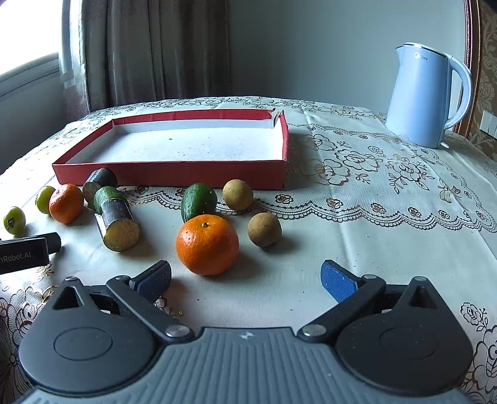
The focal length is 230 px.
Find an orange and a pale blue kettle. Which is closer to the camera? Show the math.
Orange: at (206, 240), depth ≈ 14.5 cm
Pale blue kettle: at (418, 110), depth ≈ 36.9 cm
Depths: 14.5 < 36.9
Closer to the camera: orange
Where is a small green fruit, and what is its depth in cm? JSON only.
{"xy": [47, 191], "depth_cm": 20.3}
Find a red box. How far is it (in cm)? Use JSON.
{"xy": [235, 136], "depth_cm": 35.8}
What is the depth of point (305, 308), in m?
0.139
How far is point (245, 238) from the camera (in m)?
0.191
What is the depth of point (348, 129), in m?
0.423
